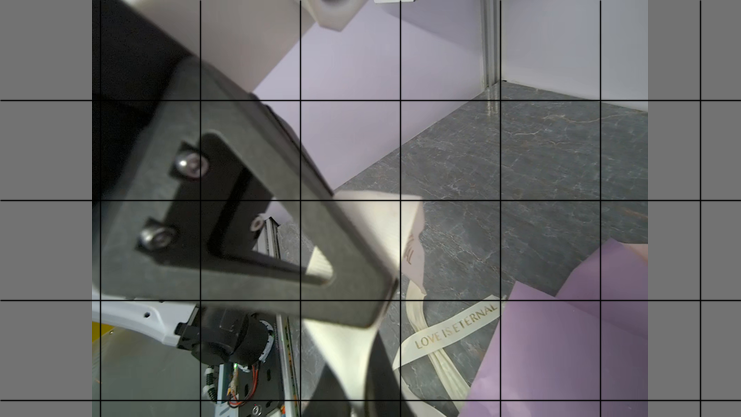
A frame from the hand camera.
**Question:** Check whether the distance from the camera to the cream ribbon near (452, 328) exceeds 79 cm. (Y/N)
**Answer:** N

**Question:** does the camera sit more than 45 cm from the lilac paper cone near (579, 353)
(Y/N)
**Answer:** N

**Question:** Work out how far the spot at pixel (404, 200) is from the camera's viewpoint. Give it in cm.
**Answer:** 7.6

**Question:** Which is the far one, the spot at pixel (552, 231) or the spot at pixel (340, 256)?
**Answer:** spot at pixel (552, 231)

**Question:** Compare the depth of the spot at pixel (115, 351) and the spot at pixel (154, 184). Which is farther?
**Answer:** spot at pixel (115, 351)

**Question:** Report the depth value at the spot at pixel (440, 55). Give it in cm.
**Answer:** 58.6

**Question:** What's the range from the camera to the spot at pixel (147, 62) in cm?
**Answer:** 5.6

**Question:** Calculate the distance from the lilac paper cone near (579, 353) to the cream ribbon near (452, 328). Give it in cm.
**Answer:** 12.3

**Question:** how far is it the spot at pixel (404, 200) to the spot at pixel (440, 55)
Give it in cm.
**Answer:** 64.2

